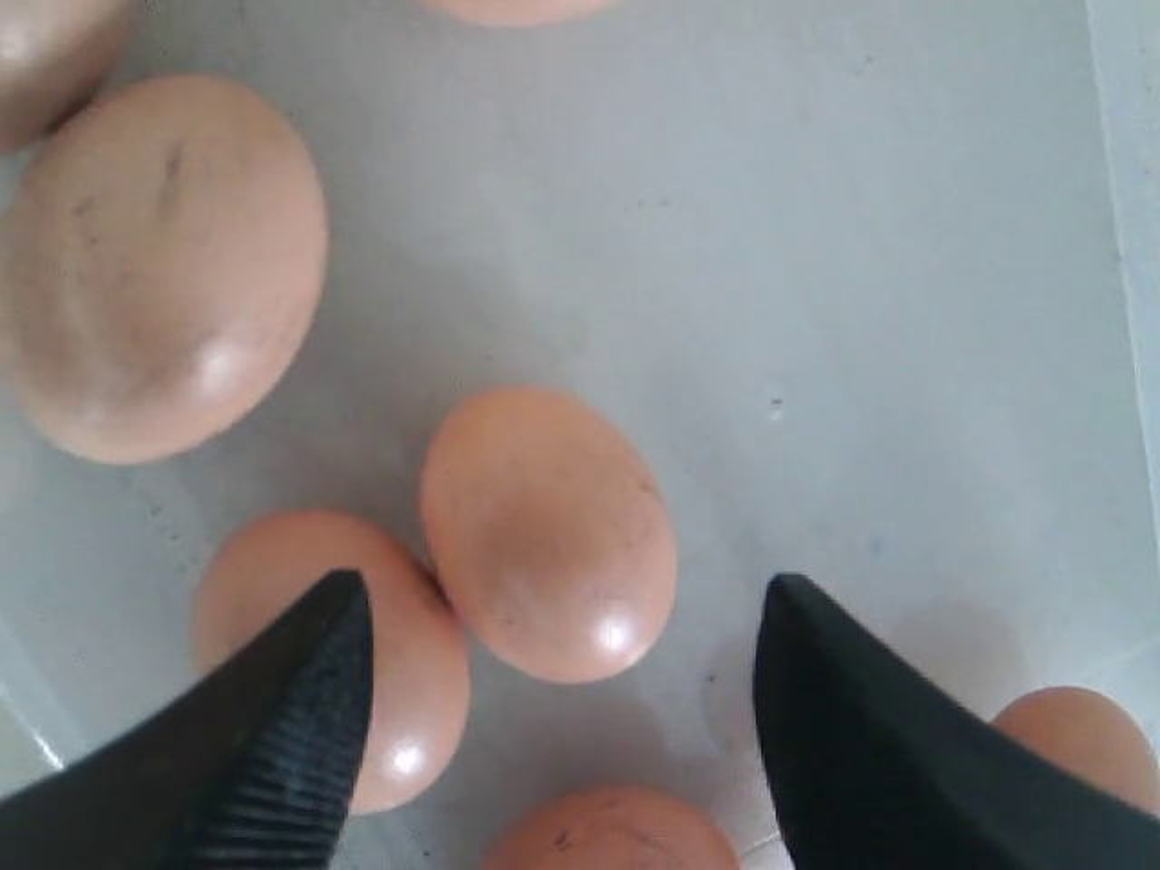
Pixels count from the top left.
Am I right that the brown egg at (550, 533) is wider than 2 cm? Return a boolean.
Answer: True
